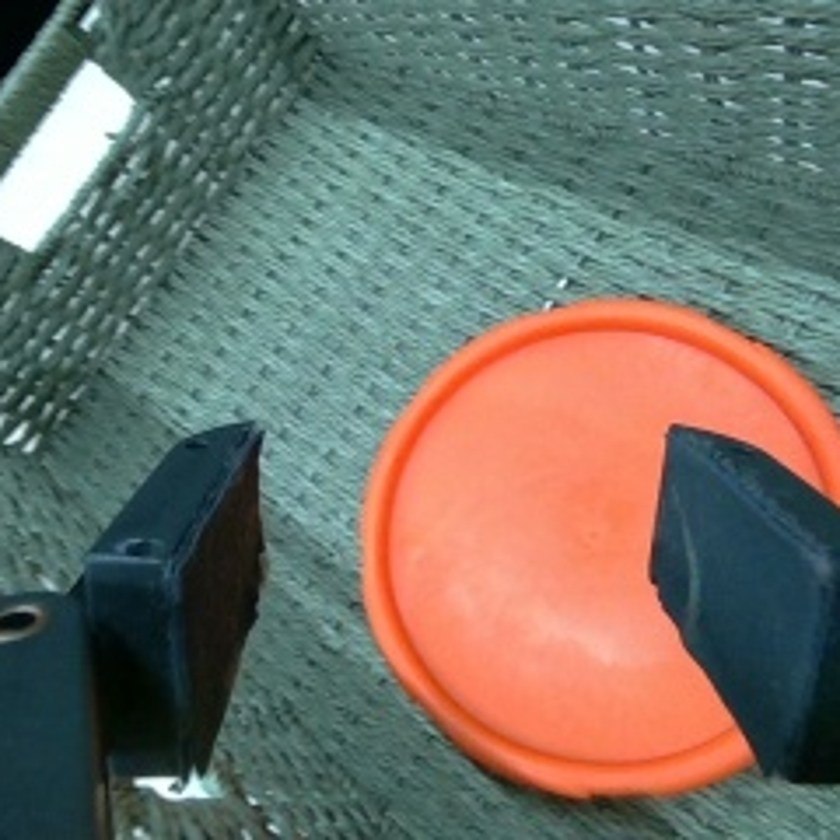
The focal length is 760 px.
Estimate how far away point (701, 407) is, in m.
0.232
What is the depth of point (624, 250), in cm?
27.6
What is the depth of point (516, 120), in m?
0.319
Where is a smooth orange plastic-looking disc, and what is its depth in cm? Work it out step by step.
Pixel: (596, 540)
Opposite edges: (487, 764), (707, 318)
Size in pixels = sqrt((707 - 487)**2 + (764 - 318)**2) = 497 px
Actual size ~ 14.8 cm
Depth = focal length * actual size / size in pixels = 760 * 14.8 / 497 = 22.6 cm
